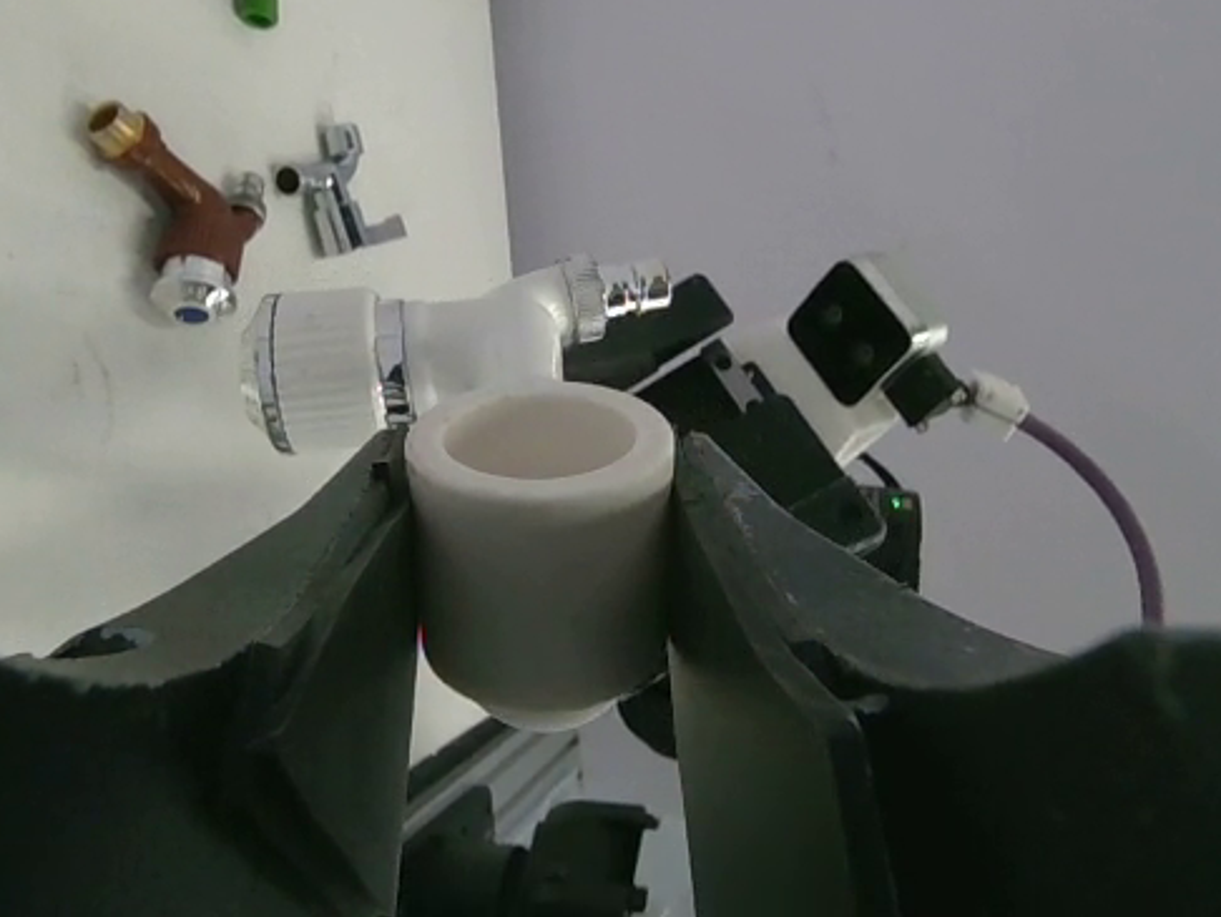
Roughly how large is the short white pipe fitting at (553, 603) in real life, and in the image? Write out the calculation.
True span ≈ 4.5 cm
Opposite edges: (534, 384), (565, 726)
Apparent span = √((565 − 534)² + (726 − 384)²) = 343 px
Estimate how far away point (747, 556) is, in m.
0.09
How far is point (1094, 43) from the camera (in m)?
0.80
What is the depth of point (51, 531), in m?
0.39
